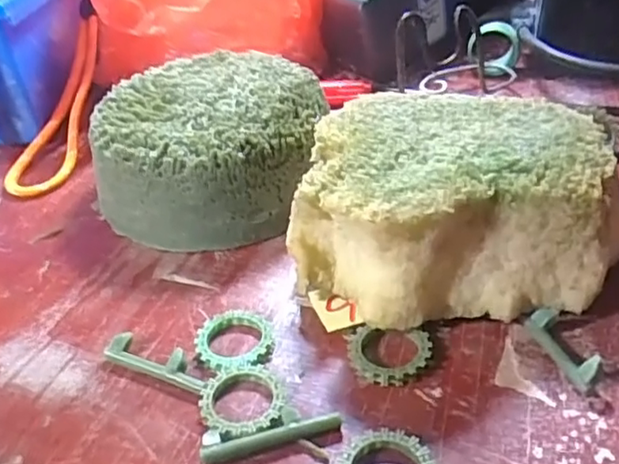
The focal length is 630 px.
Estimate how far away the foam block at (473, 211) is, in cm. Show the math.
Edges: (290, 211), (618, 211)
True span ≈ 12.0 cm
Apparent span = 618 - 290 = 328 px
Distance from the camera = focal length × true span / apparent span = 630 × 12.0 / 328 = 23.0 cm
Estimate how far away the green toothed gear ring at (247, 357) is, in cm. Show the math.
Edges: (194, 340), (274, 340)
True span ≈ 2.7 cm
Apparent span = 274 - 194 = 80 px
Distance from the camera = focal length × true span / apparent span = 630 × 2.7 / 80 = 21.3 cm
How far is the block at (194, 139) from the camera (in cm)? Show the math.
Edges: (91, 113), (327, 113)
True span ≈ 10.6 cm
Apparent span = 327 - 91 = 236 px
Distance from the camera = focal length × true span / apparent span = 630 × 10.6 / 236 = 28.3 cm
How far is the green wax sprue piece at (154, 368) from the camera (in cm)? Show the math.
Edges: (107, 346), (205, 383)
True span ≈ 3.4 cm
Apparent span = √((205 - 107)² + (383 - 346)²) = 105 px
Distance from the camera = focal length × true span / apparent span = 630 × 3.4 / 105 = 20.4 cm
